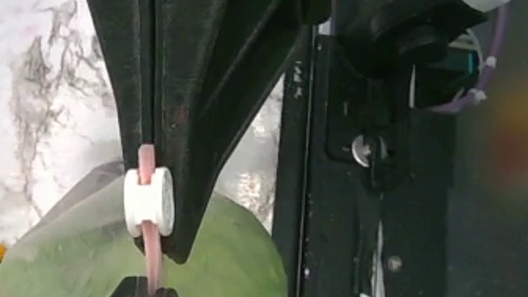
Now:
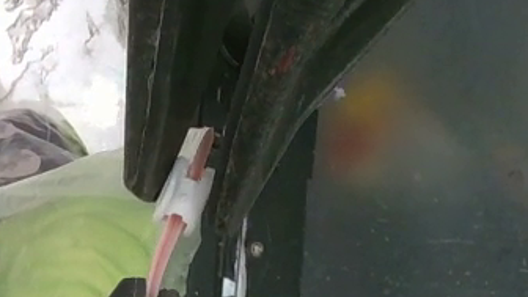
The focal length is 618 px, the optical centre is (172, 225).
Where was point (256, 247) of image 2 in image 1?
[394, 261]
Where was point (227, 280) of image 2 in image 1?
[363, 296]
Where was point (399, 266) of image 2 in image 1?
out of view
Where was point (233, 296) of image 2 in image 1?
out of view
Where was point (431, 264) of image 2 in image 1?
out of view
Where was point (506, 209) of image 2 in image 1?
out of view
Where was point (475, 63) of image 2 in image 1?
out of view
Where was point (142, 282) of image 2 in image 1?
on the gripper
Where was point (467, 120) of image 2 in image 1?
out of view
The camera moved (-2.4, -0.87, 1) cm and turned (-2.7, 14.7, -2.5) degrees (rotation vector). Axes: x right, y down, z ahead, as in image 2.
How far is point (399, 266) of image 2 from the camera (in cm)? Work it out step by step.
Match in image 1: out of view, so can't triangulate
Estimated depth ≈ 58.2 cm
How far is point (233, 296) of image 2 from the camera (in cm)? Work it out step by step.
Match in image 1: out of view, so can't triangulate
Estimated depth ≈ 51.6 cm
